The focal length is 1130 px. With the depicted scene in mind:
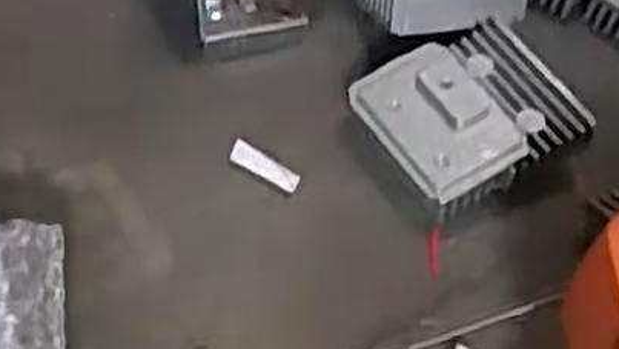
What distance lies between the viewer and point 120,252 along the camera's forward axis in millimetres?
289

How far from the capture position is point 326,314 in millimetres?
294

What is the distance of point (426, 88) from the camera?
32.7cm

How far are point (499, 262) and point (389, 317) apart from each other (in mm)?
39

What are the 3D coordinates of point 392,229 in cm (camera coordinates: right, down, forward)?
(2.3, 1.6, 32.0)

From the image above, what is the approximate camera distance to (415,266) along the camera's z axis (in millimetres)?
312

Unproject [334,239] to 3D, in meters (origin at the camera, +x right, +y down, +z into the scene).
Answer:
(0.007, 0.018, 0.313)

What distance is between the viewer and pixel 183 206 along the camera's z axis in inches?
11.91

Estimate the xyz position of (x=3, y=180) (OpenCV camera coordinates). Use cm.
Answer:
(-8.3, 0.2, 29.9)

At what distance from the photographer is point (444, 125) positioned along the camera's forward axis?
0.321m

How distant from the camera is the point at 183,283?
0.287 metres

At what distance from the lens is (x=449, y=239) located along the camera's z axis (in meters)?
0.317

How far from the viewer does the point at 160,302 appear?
282 mm

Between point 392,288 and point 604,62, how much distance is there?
0.136m
